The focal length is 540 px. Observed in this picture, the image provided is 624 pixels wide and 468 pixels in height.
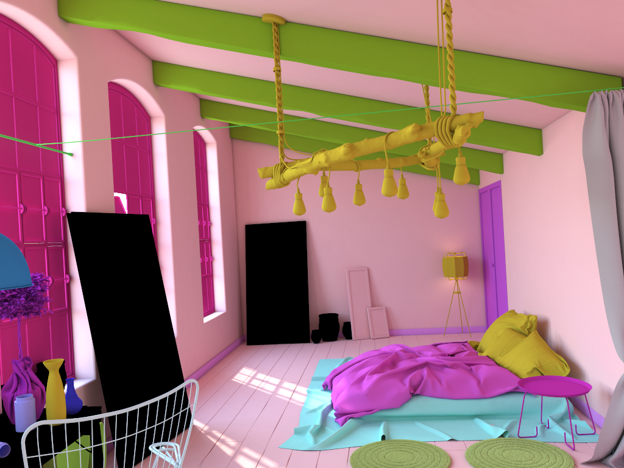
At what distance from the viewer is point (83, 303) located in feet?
15.9

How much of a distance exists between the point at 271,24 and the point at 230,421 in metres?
3.87

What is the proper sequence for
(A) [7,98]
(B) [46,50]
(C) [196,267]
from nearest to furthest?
1. (A) [7,98]
2. (B) [46,50]
3. (C) [196,267]

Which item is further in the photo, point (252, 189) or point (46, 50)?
point (252, 189)

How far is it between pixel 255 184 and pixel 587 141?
698 centimetres

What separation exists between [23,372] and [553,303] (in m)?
5.21

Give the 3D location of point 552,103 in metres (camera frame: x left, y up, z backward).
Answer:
(-1.86, 1.06, -4.18)

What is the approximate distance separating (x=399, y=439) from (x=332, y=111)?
144 inches

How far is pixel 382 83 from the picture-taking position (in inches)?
218

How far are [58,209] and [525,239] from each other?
5.45m

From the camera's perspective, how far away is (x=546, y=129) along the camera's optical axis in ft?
19.4

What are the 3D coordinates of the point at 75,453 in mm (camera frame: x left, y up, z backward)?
(1846, -1664, -4213)

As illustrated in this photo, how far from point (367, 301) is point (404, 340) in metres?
0.97

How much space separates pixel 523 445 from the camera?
14.8 ft

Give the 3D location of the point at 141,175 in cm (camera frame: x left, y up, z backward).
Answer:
(208, 78, -658)

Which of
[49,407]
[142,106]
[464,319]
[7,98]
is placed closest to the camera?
[49,407]

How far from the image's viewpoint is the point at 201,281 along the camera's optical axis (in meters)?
7.95

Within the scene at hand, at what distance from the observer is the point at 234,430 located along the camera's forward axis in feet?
17.5

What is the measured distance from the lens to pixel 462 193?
9.77 metres

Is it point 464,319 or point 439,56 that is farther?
point 464,319

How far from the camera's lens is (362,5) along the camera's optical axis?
3.76 metres

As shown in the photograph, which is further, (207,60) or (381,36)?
(207,60)

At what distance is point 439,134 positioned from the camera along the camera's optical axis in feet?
10.5
